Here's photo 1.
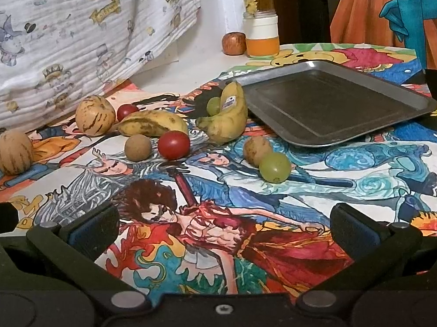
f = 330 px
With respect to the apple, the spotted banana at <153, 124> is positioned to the left in the frame.
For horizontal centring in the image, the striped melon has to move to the right.
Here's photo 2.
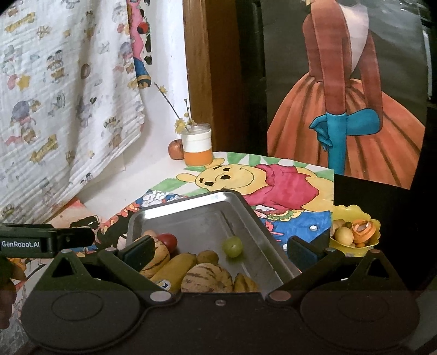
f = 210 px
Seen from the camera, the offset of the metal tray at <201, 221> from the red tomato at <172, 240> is 34mm to the right, 18mm up and 66mm forward.
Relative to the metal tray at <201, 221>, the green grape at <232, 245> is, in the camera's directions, 48mm to the right, 19mm down and 79mm back.
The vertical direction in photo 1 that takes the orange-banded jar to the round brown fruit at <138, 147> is down.
